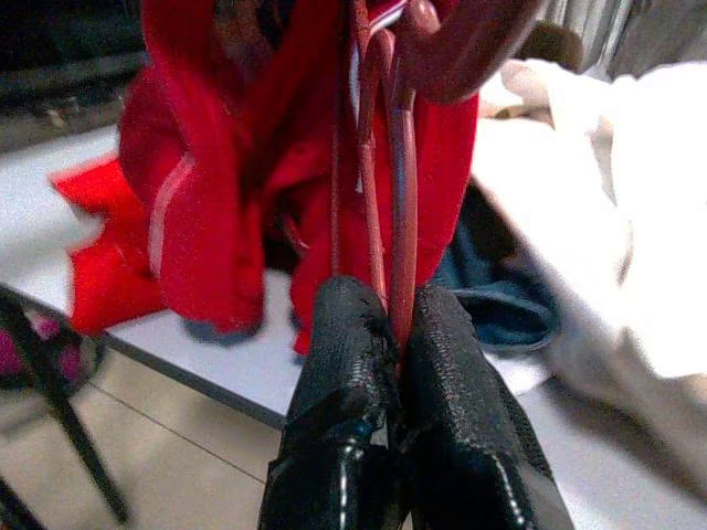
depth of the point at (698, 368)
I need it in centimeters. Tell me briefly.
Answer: The point at (698, 368) is at a depth of 18.3 centimeters.
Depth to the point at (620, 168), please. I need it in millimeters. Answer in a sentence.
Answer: In this image, the depth of the point at (620, 168) is roughly 253 millimeters.
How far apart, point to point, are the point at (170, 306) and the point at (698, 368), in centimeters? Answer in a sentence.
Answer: The point at (170, 306) and the point at (698, 368) sit about 26.5 centimeters from each other.
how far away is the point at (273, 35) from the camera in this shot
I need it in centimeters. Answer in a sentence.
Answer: The point at (273, 35) has a depth from the camera of 22.0 centimeters.
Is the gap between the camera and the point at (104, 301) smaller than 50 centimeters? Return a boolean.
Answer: True
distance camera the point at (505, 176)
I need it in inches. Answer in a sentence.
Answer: The point at (505, 176) appears at a camera distance of 10.9 inches.
